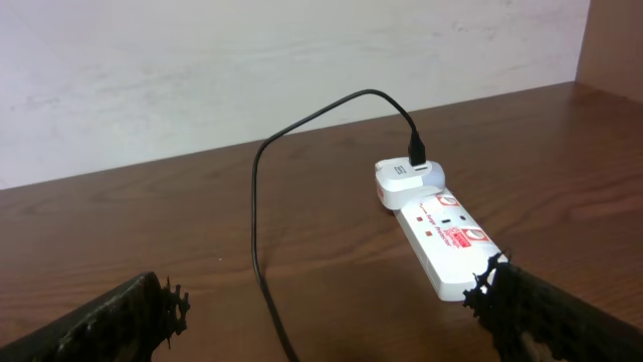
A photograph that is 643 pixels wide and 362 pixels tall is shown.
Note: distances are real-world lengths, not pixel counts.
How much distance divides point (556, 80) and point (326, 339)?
0.647 metres

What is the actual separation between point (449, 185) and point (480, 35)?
1.043 feet

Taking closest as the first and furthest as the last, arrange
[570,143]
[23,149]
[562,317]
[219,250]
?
1. [562,317]
2. [219,250]
3. [570,143]
4. [23,149]

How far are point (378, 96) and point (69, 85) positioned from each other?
0.522 metres

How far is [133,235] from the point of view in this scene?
0.417 m

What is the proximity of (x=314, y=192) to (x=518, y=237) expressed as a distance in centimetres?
23.4

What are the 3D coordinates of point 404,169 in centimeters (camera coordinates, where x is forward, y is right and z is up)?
(34.6, 9.1, 1.0)

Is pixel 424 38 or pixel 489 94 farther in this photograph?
pixel 489 94

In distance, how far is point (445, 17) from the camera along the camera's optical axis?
21.05 inches

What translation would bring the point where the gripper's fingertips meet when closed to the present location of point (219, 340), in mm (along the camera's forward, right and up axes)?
(176, -82, -100)

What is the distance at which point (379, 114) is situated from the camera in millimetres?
611

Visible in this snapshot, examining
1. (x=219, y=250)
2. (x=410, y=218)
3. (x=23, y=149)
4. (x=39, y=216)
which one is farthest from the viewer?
(x=23, y=149)

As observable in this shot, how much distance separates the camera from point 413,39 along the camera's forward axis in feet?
1.797

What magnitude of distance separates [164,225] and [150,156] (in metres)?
0.239

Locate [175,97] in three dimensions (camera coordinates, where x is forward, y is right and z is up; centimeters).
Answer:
(55.9, -24.6, 14.1)

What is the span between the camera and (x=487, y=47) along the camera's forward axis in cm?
56.6

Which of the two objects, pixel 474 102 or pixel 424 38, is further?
pixel 474 102

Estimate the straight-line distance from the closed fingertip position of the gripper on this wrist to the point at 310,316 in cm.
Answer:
20.0

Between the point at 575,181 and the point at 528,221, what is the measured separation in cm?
10.1

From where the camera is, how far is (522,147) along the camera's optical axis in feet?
1.482

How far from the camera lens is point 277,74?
55.7cm

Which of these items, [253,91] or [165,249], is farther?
[253,91]

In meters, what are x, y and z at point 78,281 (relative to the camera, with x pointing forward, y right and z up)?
(0.360, -0.267, -0.113)

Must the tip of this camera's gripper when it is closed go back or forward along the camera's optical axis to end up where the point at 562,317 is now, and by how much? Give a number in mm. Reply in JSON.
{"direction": "back", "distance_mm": 27}

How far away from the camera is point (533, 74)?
1.967 ft

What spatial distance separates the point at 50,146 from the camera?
1.902 feet

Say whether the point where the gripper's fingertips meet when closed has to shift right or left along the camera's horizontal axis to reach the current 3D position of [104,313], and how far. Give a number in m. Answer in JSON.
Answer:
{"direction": "left", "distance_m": 0.047}
